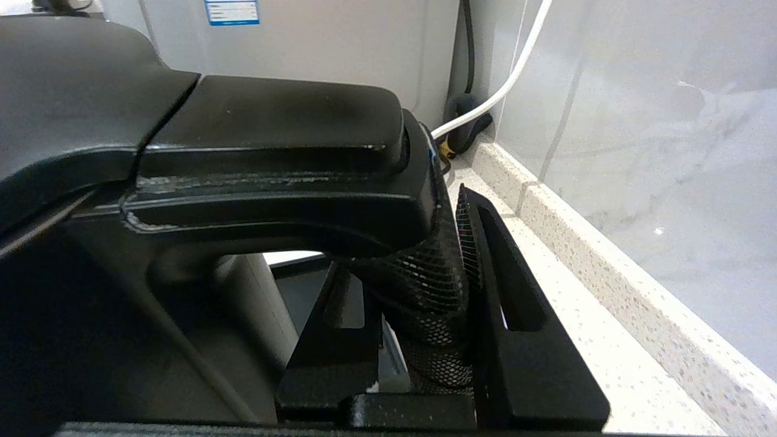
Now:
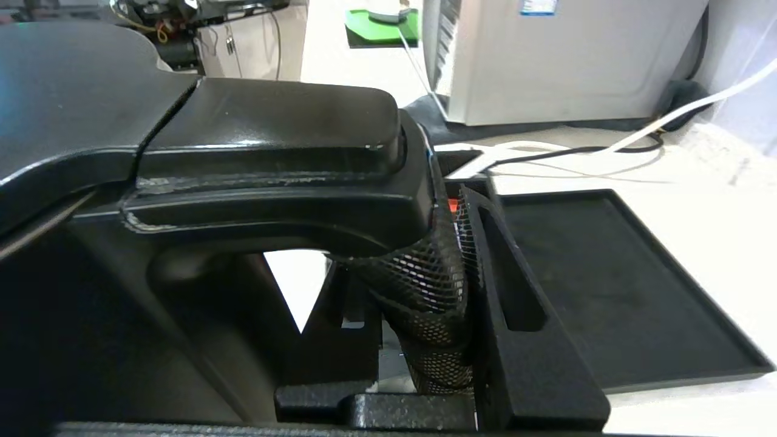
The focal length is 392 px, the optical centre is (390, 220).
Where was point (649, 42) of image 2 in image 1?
[405, 51]
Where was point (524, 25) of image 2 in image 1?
[214, 41]
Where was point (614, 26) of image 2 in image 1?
[350, 35]
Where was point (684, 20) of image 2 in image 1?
[440, 24]
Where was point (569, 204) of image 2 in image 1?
[291, 281]
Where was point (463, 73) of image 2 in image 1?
hidden
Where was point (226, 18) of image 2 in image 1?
out of view
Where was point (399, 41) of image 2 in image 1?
hidden
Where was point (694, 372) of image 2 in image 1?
out of view
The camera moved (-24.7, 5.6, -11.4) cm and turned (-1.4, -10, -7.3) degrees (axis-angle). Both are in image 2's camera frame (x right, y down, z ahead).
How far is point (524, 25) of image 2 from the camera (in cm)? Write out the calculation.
In image 1: (214, 41)
Lens distortion: small
With the camera's turn undone = (214, 41) rotated by (1.4, 10, 7.3) degrees = (312, 24)
Disparity in x = 312 - 524 = -212 px
Pixels from centre = 312 - 390 = -78 px
Depth = (focal length · move right - pixels from centre · move ahead) / disparity = (392 · (-24.7) - (-78) · (-11.4)) / (-212) = (-9682.4 - 889.2) / (-212) = -10571.6 / (-212) = 49.9 cm
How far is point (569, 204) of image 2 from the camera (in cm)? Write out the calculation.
In image 1: (291, 281)
Lens distortion: small
With the camera's turn undone = (291, 281) rotated by (1.4, 10, 7.3) degrees = (355, 261)
Disparity in x = 355 - 569 = -214 px
Pixels from centre = 355 - 390 = -35 px
Depth = (focal length · move right - pixels from centre · move ahead) / disparity = (392 · (-24.7) - (-35) · (-11.4)) / (-214) = (-9682.4 - 399) / (-214) = -10081.4 / (-214) = 47.1 cm
